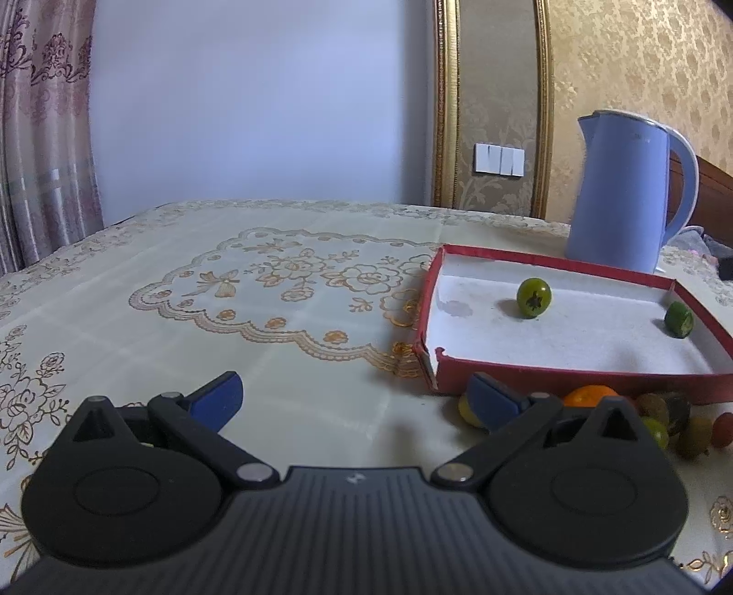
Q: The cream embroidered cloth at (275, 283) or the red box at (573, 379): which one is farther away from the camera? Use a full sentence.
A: Seen from the camera, of the cream embroidered cloth at (275, 283) and the red box at (573, 379) the further one is the cream embroidered cloth.
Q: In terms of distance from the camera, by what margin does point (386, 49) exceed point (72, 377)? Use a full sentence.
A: The difference in camera distance, point (386, 49) minus point (72, 377), is 26.8 inches.
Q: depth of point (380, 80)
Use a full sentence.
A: From where the picture was taken, point (380, 80) is about 36.0 inches away.
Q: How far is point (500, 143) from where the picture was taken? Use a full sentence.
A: From the lens, point (500, 143) is about 36.1 inches away.
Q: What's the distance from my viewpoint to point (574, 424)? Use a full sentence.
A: In this image, the depth of point (574, 424) is roughly 3.1 inches.
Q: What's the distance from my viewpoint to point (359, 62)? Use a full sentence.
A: Looking through the camera, point (359, 62) is about 35.0 inches away.
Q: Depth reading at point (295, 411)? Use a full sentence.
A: The camera sees point (295, 411) at a depth of 7.4 inches.
